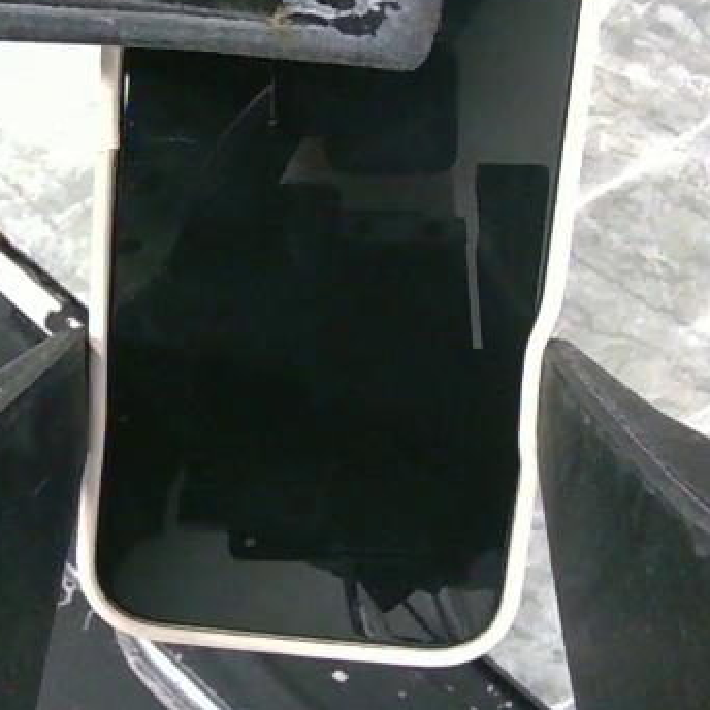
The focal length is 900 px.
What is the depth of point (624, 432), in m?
0.10
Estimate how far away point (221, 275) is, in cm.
14.0
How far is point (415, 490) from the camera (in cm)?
14.3
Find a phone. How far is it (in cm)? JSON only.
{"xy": [335, 203], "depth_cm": 13.8}
